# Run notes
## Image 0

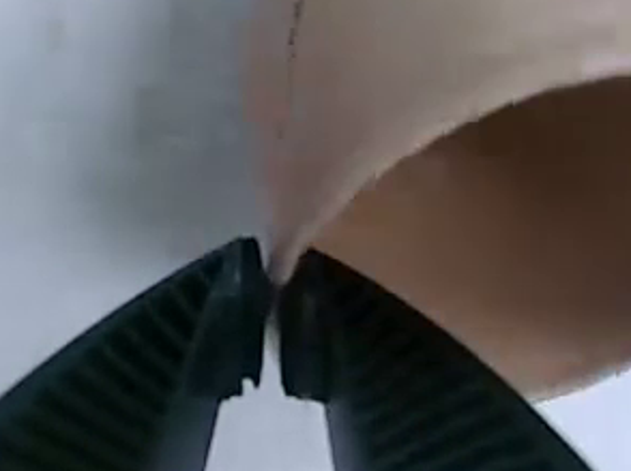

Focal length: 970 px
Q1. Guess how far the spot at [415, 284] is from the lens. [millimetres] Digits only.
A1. 175

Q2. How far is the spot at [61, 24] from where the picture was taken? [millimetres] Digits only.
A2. 185

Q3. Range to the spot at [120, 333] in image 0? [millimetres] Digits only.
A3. 115

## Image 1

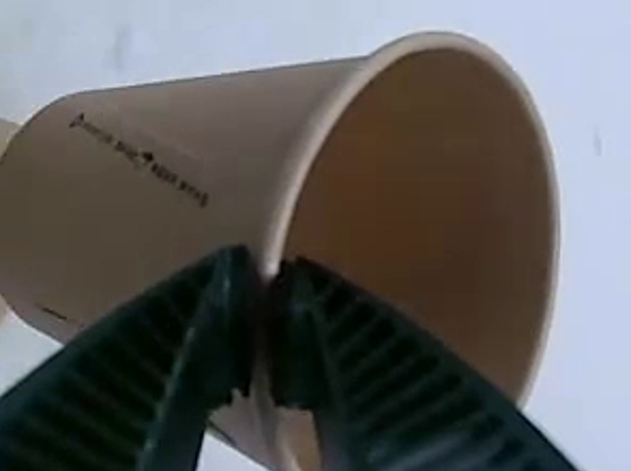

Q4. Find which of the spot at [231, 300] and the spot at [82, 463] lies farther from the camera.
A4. spot at [231, 300]

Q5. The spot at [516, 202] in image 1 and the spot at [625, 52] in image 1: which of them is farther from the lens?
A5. spot at [625, 52] in image 1

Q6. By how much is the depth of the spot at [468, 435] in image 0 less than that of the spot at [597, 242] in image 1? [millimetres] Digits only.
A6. 296

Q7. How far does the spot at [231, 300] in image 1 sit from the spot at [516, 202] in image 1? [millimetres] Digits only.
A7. 82

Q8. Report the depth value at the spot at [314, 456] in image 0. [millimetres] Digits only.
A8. 194

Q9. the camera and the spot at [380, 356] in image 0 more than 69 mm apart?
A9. yes

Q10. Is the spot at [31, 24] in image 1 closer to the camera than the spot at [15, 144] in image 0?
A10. no

